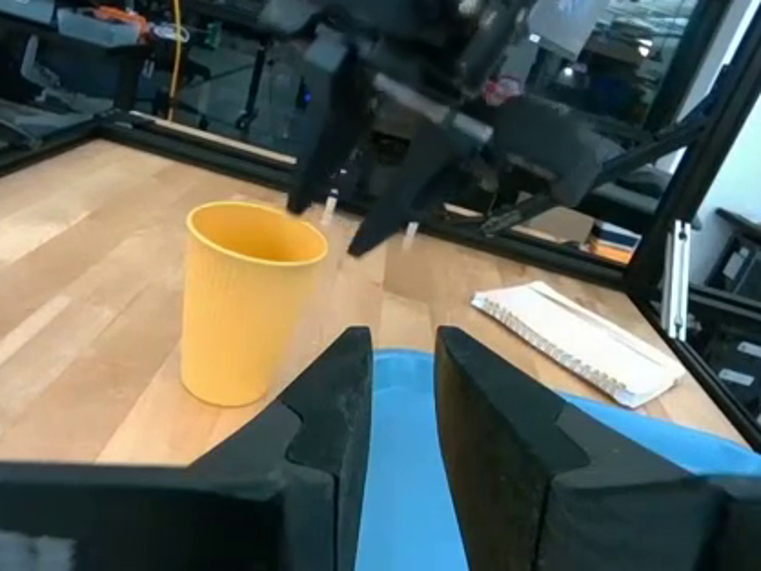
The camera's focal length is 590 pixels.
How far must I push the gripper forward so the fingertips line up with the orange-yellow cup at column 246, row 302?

approximately 0.206 meters

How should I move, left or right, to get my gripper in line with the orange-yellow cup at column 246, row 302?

left

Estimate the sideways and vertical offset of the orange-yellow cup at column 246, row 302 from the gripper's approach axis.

left by 0.067 meters; down by 0.086 meters

